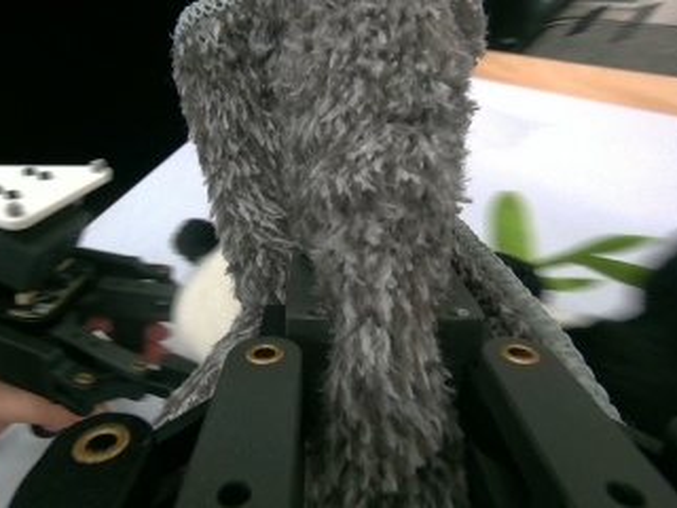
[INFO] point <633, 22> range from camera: 55.1 inches
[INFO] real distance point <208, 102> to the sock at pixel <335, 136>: 1.3 inches
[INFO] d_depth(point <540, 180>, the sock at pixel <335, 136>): 9.5 inches
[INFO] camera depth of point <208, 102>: 3.8 inches
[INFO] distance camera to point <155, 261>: 15.8 inches
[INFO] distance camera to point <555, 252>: 11.2 inches
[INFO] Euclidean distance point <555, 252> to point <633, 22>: 59.9 inches
